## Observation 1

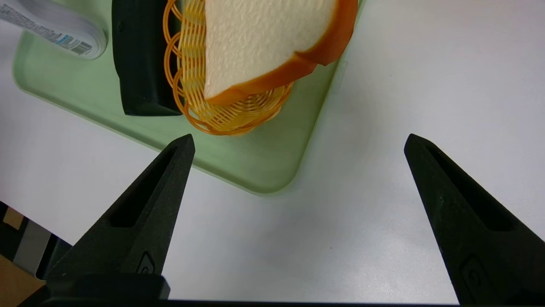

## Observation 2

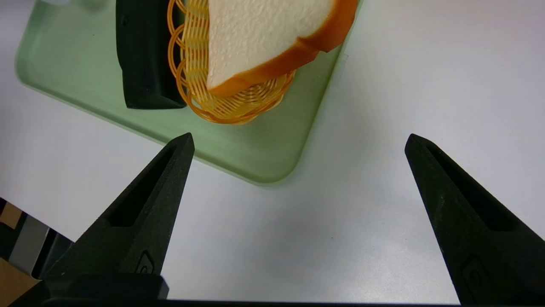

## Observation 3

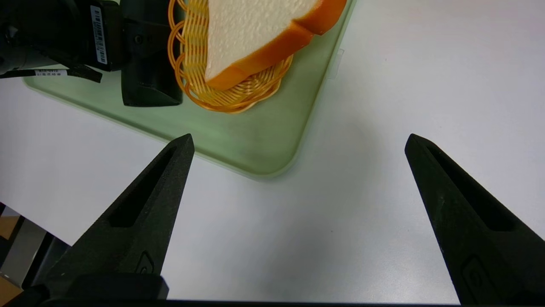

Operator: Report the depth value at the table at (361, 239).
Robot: about 8.9 in
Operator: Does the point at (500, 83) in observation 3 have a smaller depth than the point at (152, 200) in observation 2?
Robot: nope
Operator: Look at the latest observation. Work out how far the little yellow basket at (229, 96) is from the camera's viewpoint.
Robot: about 9.6 in
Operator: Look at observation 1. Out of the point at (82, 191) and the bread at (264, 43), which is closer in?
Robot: the bread at (264, 43)
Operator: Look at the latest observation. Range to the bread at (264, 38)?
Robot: about 7.7 in
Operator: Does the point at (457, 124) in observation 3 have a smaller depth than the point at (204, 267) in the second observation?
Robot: yep
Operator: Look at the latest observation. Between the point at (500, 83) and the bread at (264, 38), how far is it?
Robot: about 7.6 in
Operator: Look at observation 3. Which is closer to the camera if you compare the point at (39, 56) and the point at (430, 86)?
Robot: the point at (39, 56)
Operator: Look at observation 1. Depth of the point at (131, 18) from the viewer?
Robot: about 10.4 in
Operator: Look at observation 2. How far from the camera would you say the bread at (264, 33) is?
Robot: about 7.7 in
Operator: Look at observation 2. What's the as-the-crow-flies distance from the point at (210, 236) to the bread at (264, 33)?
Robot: about 7.4 in
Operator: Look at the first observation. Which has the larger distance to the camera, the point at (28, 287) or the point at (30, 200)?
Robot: the point at (28, 287)
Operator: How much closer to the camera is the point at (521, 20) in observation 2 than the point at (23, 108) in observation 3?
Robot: 5.3 in
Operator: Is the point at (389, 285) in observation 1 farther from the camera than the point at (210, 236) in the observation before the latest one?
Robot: nope
